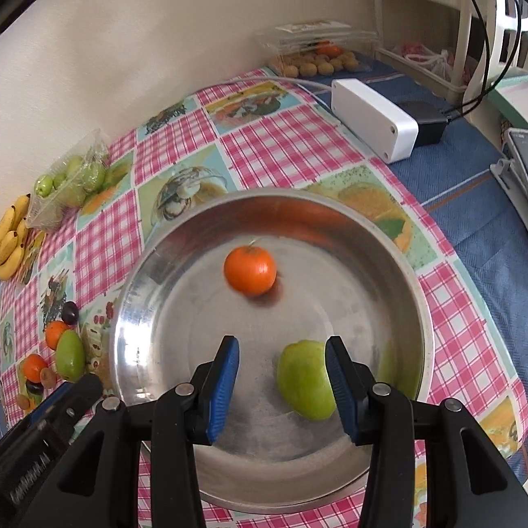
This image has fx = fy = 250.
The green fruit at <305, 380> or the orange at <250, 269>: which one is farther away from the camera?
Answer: The orange.
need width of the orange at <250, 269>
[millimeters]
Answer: 38 mm.
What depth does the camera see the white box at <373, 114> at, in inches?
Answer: 7.3 in.
